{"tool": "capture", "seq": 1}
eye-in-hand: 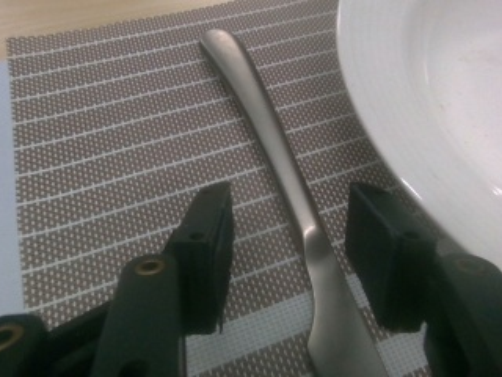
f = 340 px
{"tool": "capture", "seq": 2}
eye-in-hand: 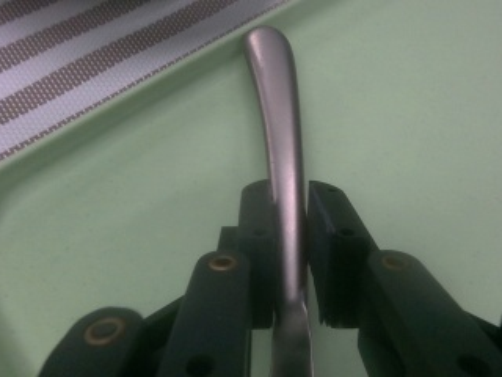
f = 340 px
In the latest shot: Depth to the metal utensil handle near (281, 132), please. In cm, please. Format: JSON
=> {"answer_cm": 10.4}
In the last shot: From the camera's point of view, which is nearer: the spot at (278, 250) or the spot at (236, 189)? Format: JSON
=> {"answer": "spot at (278, 250)"}
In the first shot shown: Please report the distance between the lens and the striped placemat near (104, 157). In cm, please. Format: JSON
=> {"answer_cm": 13.5}
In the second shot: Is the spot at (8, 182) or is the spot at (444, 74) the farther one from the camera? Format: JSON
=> {"answer": "spot at (444, 74)"}
